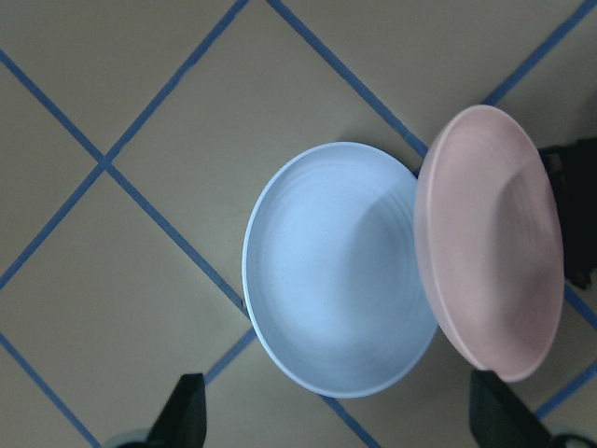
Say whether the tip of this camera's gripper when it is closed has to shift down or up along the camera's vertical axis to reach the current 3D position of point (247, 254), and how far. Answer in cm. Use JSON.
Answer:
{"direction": "up", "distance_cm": 3.3}

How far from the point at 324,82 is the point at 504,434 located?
35.3cm

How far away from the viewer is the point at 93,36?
1.448ft

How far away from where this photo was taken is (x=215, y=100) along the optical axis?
0.429 m

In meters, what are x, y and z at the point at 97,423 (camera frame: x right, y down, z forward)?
(-0.226, 0.220, 0.480)

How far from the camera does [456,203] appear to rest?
335 millimetres

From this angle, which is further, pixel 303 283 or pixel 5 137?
pixel 5 137

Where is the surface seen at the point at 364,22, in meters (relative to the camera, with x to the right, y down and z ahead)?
(0.059, -0.189, 0.403)

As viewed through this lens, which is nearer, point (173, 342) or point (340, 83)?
point (340, 83)

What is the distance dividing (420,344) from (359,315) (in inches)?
2.26

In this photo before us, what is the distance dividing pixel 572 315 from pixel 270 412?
30.7 centimetres

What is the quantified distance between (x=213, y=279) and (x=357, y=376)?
0.175 metres

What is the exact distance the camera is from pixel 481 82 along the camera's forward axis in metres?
0.392

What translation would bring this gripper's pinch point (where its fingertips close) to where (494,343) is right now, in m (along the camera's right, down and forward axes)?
(0.138, 0.034, 0.174)

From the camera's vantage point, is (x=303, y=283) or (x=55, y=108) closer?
(x=303, y=283)

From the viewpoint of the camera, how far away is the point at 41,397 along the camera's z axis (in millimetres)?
487

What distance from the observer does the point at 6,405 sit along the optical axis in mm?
495

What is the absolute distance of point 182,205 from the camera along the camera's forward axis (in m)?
0.444

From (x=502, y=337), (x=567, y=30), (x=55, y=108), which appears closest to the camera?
(x=502, y=337)

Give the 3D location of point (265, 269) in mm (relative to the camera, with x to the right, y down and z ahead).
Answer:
(-32, 39, 388)

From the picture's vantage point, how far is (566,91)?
1.252 feet

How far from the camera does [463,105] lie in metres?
0.396

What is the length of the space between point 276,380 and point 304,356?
87mm

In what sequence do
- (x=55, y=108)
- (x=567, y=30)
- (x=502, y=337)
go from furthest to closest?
(x=55, y=108), (x=567, y=30), (x=502, y=337)

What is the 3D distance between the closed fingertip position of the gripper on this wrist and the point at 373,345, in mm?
232

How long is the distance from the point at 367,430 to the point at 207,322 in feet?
0.641

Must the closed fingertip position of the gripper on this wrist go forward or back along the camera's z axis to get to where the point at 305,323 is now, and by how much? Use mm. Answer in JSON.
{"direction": "forward", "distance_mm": 231}
